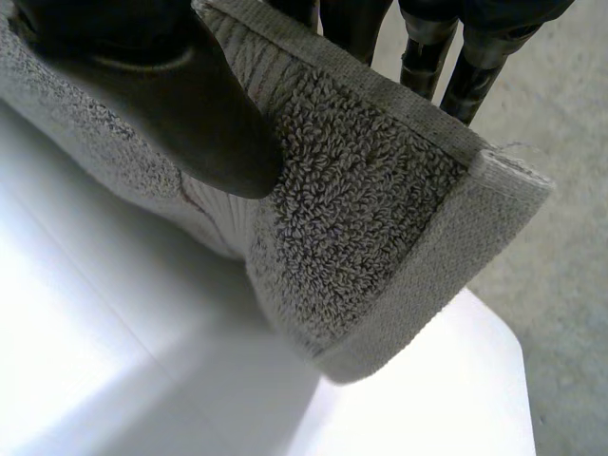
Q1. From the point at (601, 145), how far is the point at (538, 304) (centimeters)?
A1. Around 26.8 centimeters.

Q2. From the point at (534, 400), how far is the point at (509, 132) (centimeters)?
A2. Around 48.0 centimeters.

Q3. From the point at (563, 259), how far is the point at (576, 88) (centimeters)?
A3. Around 26.2 centimeters.

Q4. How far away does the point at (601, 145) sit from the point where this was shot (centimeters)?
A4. Its depth is about 54.2 centimeters.

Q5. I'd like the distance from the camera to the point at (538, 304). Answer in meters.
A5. Its depth is about 0.630 meters.

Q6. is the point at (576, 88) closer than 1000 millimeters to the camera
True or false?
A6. True.

